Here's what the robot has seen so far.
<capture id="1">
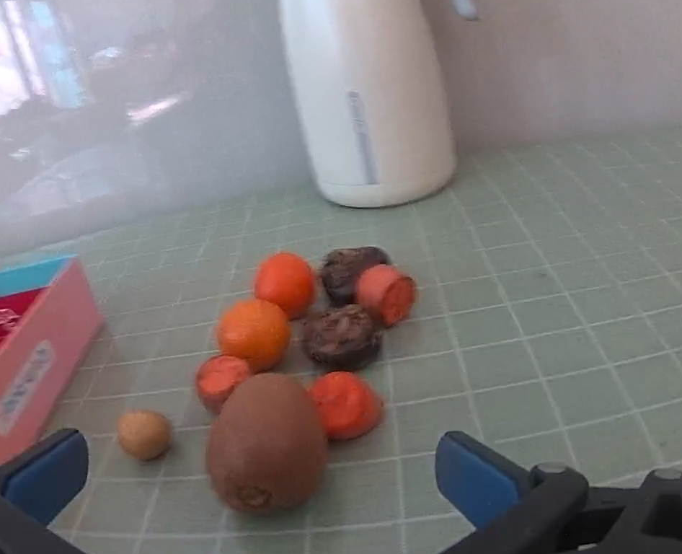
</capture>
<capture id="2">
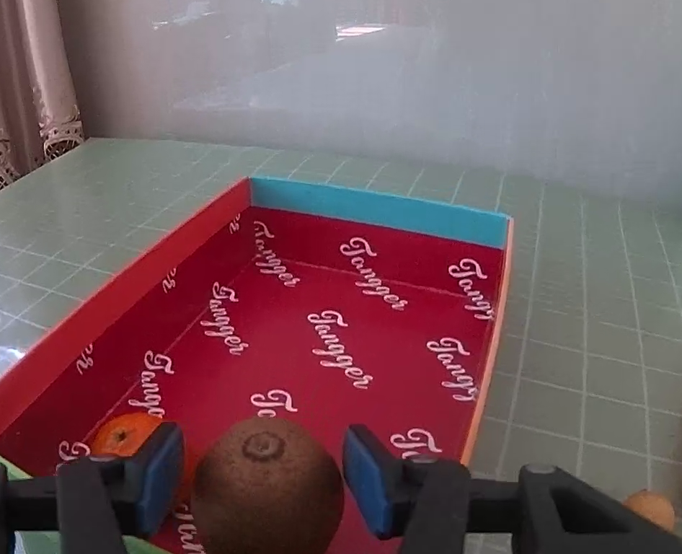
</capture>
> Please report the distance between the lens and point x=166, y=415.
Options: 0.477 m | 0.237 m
0.237 m
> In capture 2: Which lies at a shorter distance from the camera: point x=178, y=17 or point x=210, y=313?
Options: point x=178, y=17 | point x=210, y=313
point x=210, y=313
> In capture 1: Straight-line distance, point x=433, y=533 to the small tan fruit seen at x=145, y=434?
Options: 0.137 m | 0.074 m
0.137 m
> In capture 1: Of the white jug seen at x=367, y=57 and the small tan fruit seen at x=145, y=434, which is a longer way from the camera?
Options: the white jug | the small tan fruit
the white jug
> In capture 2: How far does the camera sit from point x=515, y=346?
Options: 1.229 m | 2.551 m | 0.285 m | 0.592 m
0.285 m
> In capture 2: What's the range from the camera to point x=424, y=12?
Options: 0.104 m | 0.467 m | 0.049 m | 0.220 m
0.467 m
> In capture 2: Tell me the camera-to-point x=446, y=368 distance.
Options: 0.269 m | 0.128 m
0.269 m
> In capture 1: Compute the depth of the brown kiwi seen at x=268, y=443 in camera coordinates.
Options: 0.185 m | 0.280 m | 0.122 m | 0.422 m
0.185 m
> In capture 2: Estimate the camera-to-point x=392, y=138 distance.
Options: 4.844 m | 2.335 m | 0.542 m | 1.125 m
0.542 m
